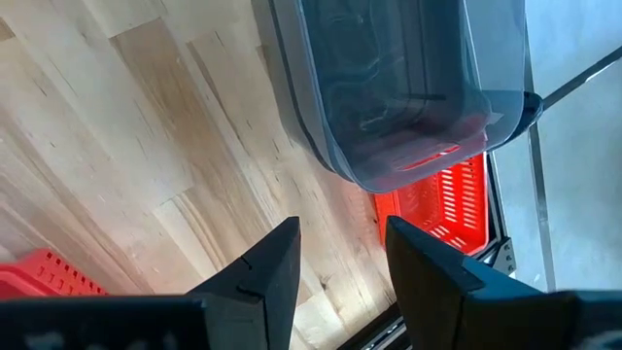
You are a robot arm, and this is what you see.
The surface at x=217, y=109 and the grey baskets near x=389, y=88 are 16.6 centimeters apart.
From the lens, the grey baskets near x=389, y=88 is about 31.0 centimeters away.
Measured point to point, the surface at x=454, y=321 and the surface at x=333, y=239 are 27.0 centimeters apart.
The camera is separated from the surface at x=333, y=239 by 33.2 centimeters.
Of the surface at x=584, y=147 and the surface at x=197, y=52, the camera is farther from the surface at x=584, y=147.
